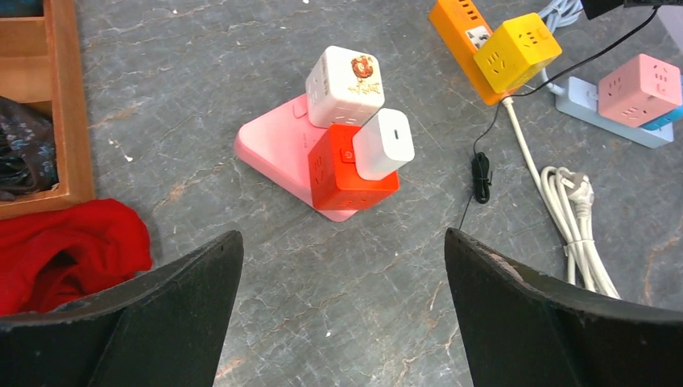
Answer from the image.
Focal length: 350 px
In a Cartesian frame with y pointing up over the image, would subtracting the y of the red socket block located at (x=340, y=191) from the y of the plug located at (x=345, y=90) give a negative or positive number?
positive
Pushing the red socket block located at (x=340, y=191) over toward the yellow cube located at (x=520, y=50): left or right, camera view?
right
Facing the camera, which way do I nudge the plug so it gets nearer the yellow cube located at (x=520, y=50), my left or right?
left
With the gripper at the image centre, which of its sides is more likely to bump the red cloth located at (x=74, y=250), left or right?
left
